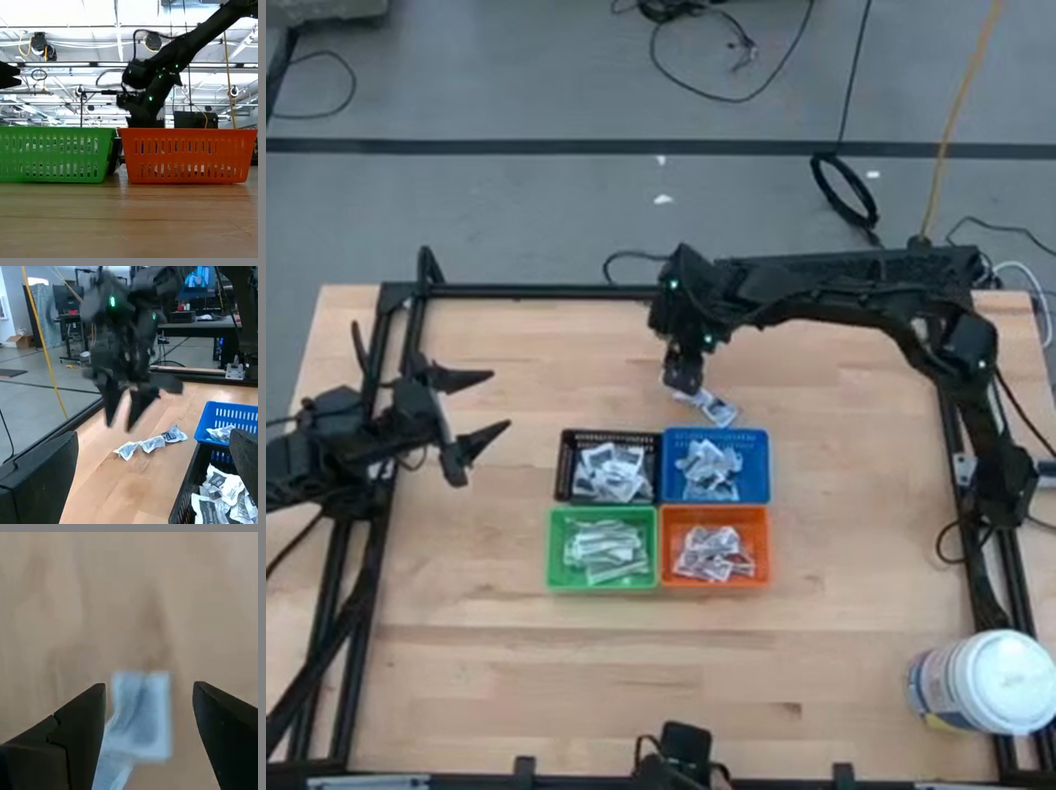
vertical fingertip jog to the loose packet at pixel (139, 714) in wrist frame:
Down by 35 millimetres.
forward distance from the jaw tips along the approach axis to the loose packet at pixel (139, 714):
33 millimetres.
